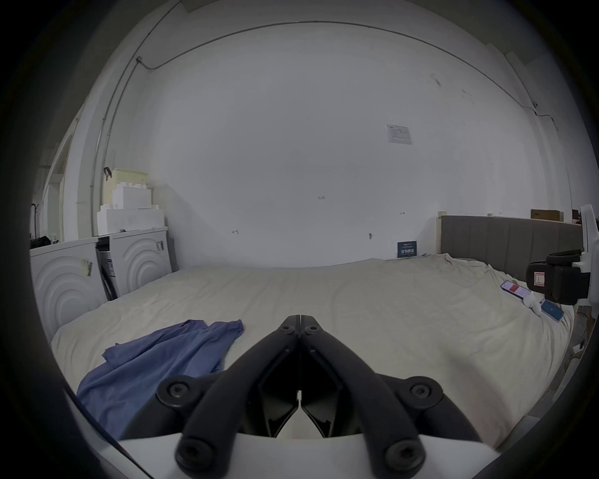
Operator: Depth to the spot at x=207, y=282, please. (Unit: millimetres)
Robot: approximately 876 mm
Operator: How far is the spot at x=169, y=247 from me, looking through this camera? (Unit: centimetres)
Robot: approximately 131 cm
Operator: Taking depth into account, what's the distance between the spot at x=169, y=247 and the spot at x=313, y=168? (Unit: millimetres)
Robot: approximately 1396 mm
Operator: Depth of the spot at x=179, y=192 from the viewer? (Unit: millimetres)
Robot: approximately 1247 mm
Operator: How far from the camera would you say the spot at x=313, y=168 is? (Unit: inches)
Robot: approximately 46 in
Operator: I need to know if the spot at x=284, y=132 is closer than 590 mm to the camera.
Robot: no
